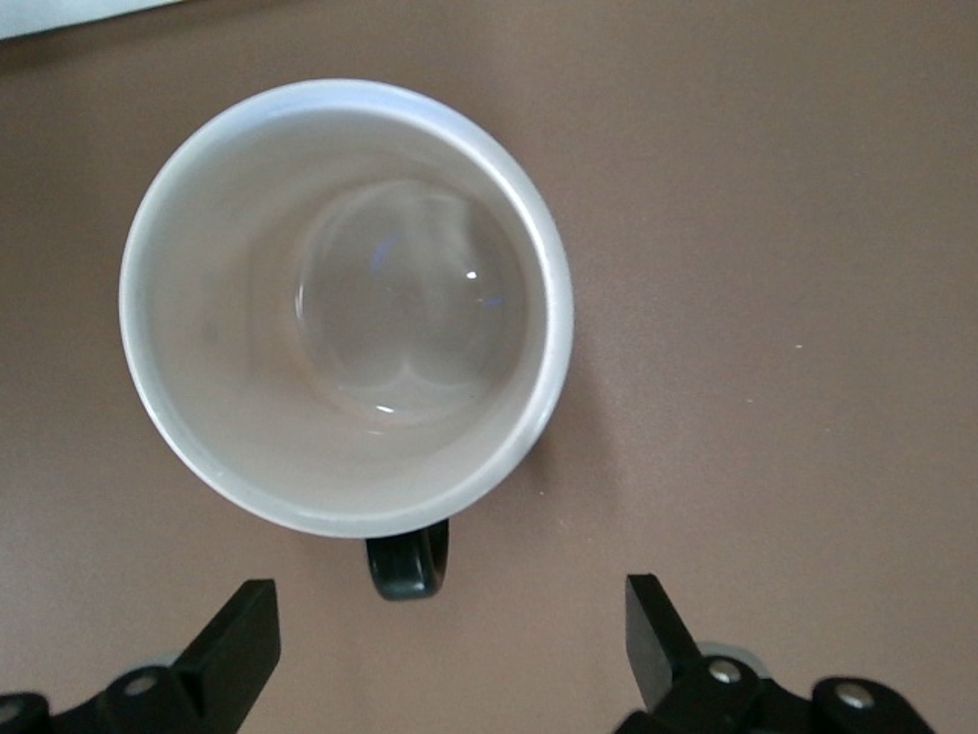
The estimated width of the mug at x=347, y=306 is 9.5 cm.
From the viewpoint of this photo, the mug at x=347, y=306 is 20.8 cm away.
